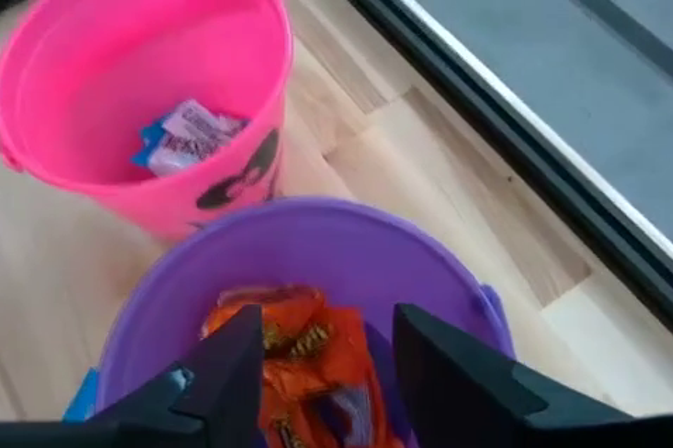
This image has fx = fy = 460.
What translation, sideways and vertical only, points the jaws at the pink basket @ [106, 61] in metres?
0.125 m to the left / 0.067 m up.
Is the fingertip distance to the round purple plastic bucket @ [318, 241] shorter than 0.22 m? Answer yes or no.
Yes.
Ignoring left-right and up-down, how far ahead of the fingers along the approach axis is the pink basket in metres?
About 0.203 m.
